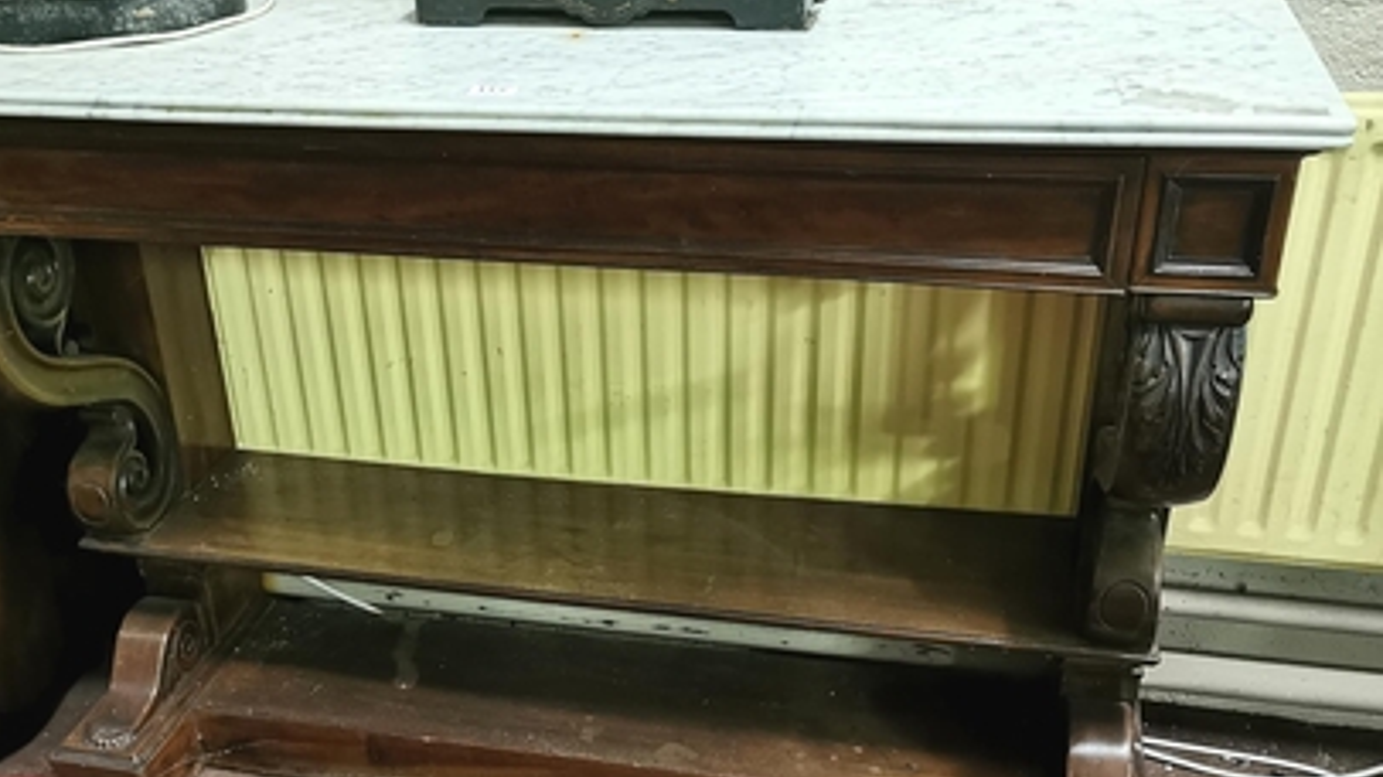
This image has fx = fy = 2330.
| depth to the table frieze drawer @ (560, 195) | 197 cm |
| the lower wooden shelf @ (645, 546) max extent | 99 cm |
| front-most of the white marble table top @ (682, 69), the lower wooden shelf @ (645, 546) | the white marble table top |
